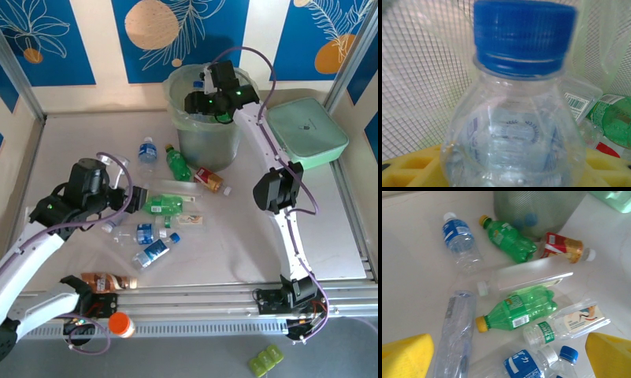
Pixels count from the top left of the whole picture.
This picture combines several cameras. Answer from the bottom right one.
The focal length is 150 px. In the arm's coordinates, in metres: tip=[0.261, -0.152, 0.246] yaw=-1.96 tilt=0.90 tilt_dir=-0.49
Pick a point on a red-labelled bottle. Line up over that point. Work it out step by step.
Red-labelled bottle: pixel (563, 247)
Spot straight below the gripper: (495, 352)
Error right in the picture ≈ 0.146 m
Error up in the picture ≈ 0.213 m
Picture right, in the arm's axes = (cos(yaw), sin(yaw)) = (cos(-1.96), sin(-1.96)) = (-0.379, -0.925)
Picture up, in the arm's axes = (-sin(yaw), cos(yaw)) = (0.925, -0.379)
Move = error right × picture right + error up × picture up = 0.146 × (-0.379, -0.925) + 0.213 × (0.925, -0.379) = (0.142, -0.216) m
Goal = tip + move = (0.261, -0.152) + (0.142, -0.216) = (0.403, -0.368) m
Length of the move = √(0.142² + (-0.216)²) = 0.258 m
Already lined up (within 0.02 m)? 0.258 ≥ 0.02, so no
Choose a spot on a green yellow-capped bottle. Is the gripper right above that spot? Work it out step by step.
Green yellow-capped bottle: pixel (518, 309)
Spot straight below the gripper: (495, 352)
Error right in the picture ≈ 0.036 m
Error up in the picture ≈ 0.068 m
Picture right, in the arm's axes = (cos(yaw), sin(yaw)) = (cos(-1.96), sin(-1.96)) = (-0.379, -0.925)
Picture up, in the arm's axes = (-sin(yaw), cos(yaw)) = (0.925, -0.379)
Move = error right × picture right + error up × picture up = 0.036 × (-0.379, -0.925) + 0.068 × (0.925, -0.379) = (0.049, -0.059) m
Goal = tip + move = (0.261, -0.152) + (0.049, -0.059) = (0.310, -0.211) m
Length of the move = √(0.049² + (-0.059)²) = 0.077 m
Lined up (within 0.02 m)? 0.077 ≥ 0.02, so no
